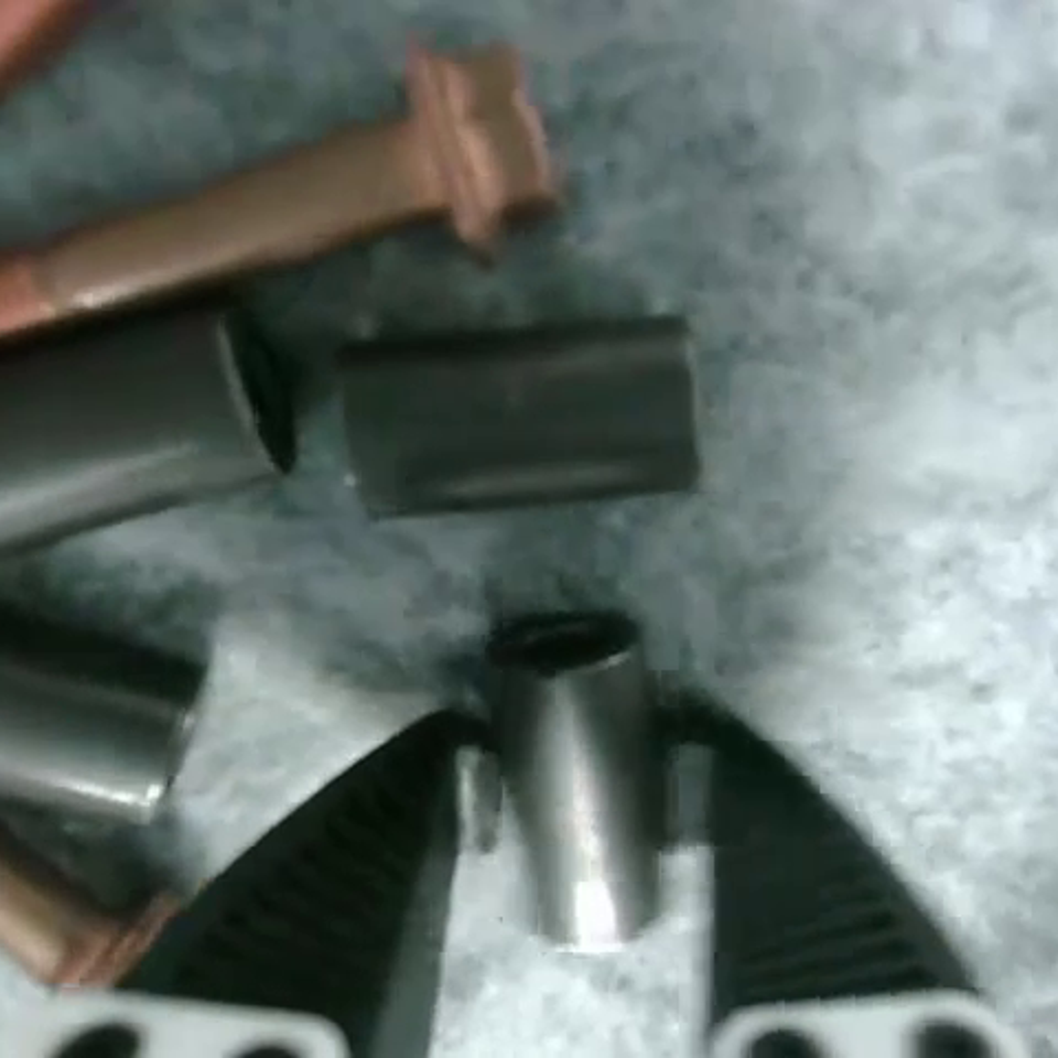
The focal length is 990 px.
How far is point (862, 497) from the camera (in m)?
0.115
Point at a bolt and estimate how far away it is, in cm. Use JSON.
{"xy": [245, 210], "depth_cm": 9.2}
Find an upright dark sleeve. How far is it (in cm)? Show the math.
Pixel: (574, 796)
Endpoints: (509, 792), (666, 769)
Span in the image = sqrt((666 - 509)^2 + (792 - 769)^2) = 159 px
True span: about 1.8 cm
Distance = focal length * true span / span in the image = 990 * 1.8 / 159 = 11.2 cm
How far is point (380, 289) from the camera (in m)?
0.106
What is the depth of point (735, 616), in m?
0.118
